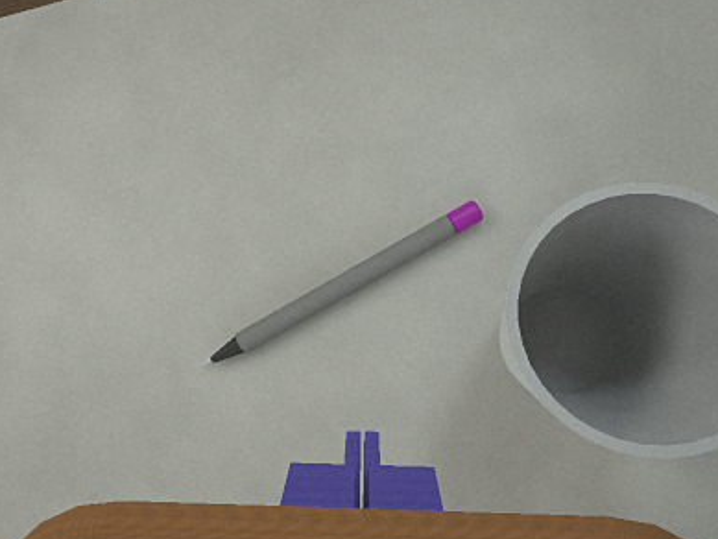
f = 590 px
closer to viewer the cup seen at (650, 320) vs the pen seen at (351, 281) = The cup.
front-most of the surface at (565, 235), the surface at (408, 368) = The surface at (565, 235).
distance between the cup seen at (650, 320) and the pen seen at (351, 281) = 12 centimeters.
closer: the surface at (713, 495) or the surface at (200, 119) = The surface at (713, 495).
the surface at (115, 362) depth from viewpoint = 27 centimeters.
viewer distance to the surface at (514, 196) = 26 centimeters.
